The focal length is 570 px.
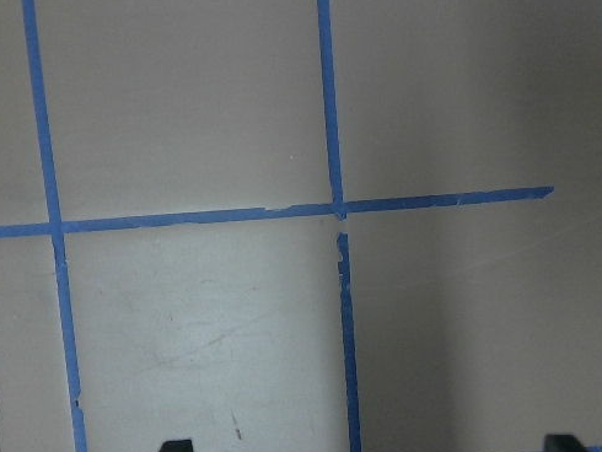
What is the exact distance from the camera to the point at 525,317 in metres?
0.491

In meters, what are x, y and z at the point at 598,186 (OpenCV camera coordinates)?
(0.256, -0.034, 0.482)

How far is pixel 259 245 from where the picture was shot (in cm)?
48.7

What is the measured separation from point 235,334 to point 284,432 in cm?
9.9

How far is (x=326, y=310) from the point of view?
49.1cm

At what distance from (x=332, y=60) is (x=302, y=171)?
0.309 ft

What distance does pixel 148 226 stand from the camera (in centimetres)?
48.6

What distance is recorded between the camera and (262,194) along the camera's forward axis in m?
0.484

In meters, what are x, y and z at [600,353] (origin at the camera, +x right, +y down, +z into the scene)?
(0.266, 0.113, 0.494)

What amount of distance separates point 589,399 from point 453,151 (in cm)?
25.4

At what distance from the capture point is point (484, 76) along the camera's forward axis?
47.6 cm

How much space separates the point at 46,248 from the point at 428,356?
340mm

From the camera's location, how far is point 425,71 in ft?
1.561

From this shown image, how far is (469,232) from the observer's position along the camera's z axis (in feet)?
1.593

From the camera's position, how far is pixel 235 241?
0.487 m

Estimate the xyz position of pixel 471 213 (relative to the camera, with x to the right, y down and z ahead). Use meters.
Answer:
(0.146, -0.011, 0.484)

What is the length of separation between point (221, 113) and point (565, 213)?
1.001 feet

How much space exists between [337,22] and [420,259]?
210 millimetres
